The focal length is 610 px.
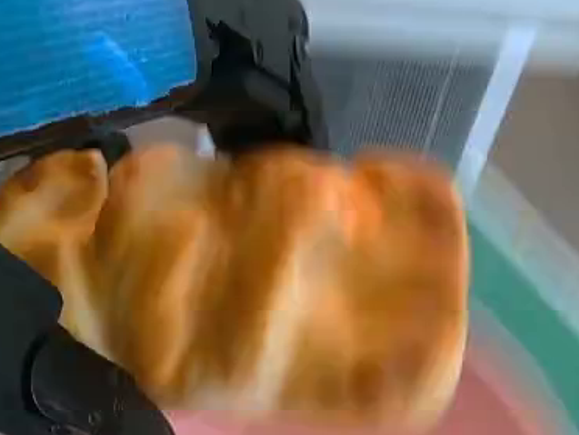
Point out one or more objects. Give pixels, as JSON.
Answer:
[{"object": "bread", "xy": [276, 284]}]

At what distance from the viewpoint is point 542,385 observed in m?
0.288

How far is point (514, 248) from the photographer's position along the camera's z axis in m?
0.355

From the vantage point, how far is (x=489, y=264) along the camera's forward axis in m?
0.344

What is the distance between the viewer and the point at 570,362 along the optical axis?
0.990 feet
